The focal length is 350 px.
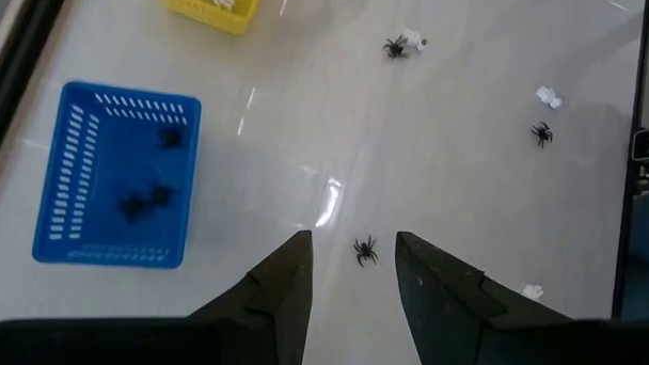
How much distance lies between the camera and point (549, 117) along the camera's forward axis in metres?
0.462

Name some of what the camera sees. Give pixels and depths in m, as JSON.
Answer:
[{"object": "blue basket", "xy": [76, 204], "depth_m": 0.313}]

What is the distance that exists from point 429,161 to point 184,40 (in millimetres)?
311

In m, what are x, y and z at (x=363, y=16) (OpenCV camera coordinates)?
(0.047, -0.203, 0.422)

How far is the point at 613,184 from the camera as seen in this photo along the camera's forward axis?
47.3 cm

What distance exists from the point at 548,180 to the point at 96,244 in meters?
0.529

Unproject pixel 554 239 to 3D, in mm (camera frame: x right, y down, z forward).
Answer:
(297, 74, 442)

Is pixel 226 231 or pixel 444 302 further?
pixel 226 231

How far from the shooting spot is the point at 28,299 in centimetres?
31.5

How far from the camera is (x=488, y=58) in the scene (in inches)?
17.80

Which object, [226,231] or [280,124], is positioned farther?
[280,124]

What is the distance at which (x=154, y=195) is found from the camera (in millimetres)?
345

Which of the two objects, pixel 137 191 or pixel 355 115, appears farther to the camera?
pixel 355 115

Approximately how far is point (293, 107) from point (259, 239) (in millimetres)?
151

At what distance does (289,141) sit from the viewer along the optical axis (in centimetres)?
38.5

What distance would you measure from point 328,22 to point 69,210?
334 millimetres

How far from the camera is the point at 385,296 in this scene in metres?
0.386

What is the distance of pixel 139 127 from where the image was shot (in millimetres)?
349
